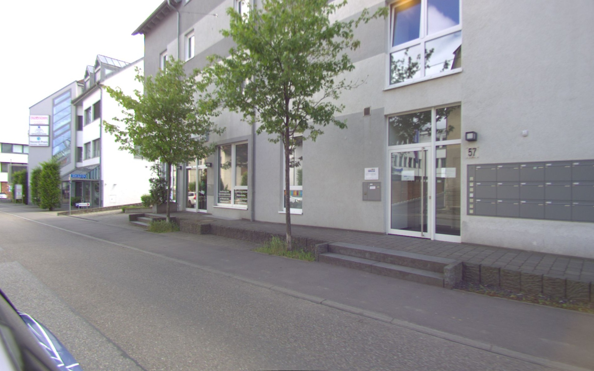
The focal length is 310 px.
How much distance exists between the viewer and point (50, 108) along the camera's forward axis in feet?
106

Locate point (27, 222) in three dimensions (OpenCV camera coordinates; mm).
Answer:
(-14288, 2014, 16629)

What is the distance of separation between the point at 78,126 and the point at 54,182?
10.5 m

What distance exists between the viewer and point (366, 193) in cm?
809

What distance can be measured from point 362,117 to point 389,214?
260cm

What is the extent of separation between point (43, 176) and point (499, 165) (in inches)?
1180

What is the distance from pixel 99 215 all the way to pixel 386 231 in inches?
766

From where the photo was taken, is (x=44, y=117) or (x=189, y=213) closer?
(x=189, y=213)

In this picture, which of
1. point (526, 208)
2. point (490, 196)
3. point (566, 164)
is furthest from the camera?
point (490, 196)

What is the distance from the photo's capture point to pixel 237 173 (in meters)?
12.6

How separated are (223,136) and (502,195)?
399 inches

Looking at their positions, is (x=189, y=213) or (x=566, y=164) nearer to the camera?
(x=566, y=164)

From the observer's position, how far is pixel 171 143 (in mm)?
11210

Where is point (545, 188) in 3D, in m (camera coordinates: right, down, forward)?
(4.53, 0.06, 5.53)

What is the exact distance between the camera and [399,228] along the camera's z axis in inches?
327

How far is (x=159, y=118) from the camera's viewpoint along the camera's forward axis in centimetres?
1112

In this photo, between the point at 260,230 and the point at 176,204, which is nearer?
the point at 260,230

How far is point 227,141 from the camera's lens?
41.9ft

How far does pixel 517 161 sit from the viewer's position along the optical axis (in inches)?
228

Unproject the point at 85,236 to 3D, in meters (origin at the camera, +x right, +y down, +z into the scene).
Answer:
(-7.41, 1.80, 11.08)

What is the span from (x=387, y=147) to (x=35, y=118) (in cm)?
3814

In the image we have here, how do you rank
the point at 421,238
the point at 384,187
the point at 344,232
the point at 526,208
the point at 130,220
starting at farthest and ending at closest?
1. the point at 130,220
2. the point at 344,232
3. the point at 384,187
4. the point at 421,238
5. the point at 526,208

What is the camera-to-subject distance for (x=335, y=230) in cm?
882
